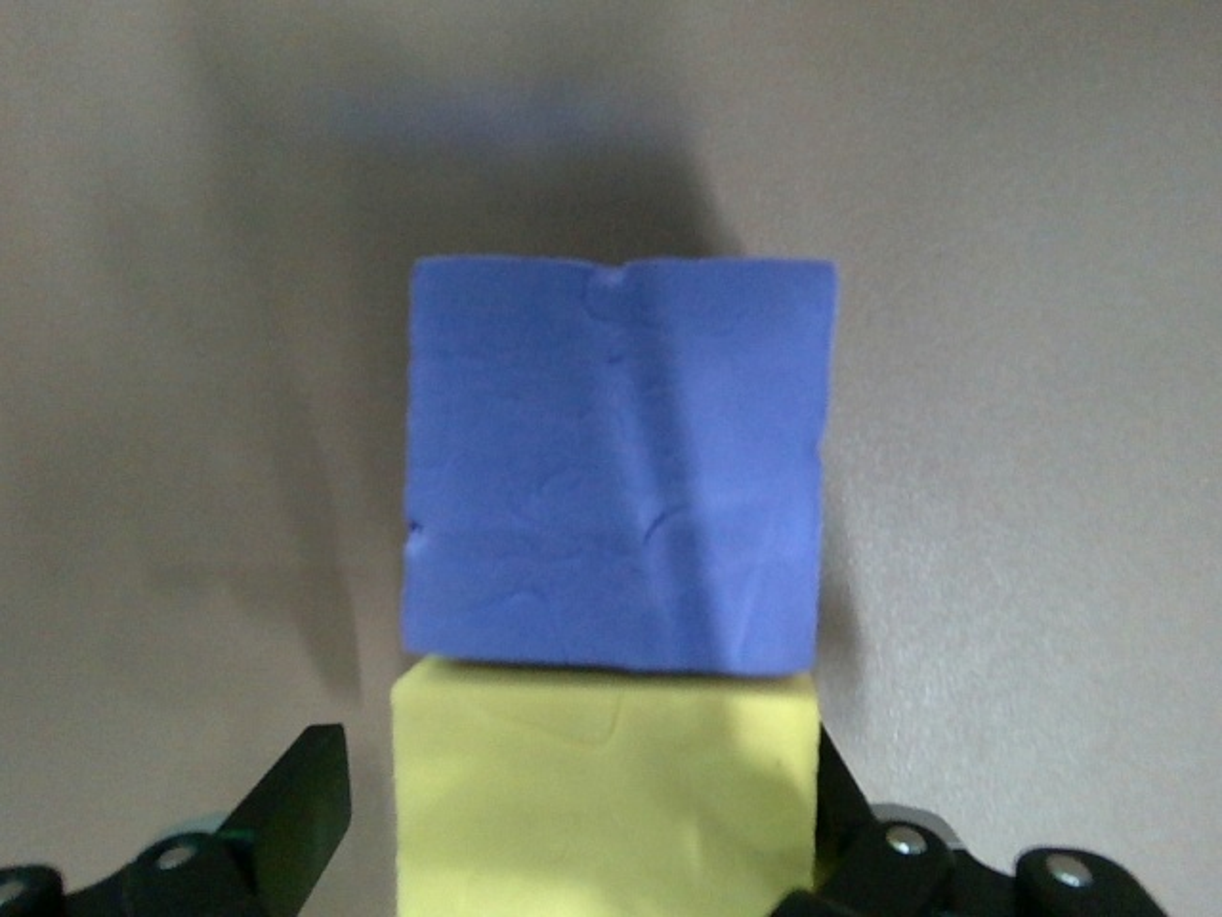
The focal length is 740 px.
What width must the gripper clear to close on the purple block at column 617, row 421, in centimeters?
A gripper closing on the purple block at column 617, row 421 needs an opening of about 5.8 centimeters.
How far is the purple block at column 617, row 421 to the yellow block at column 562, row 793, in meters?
In the real scene, the purple block at column 617, row 421 and the yellow block at column 562, row 793 are separated by 0.053 meters, point to point.
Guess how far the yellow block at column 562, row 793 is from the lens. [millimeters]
The yellow block at column 562, row 793 has a depth from the camera of 105 millimeters.
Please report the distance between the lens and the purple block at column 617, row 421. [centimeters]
In camera coordinates, the purple block at column 617, row 421 has a depth of 10.3 centimeters.
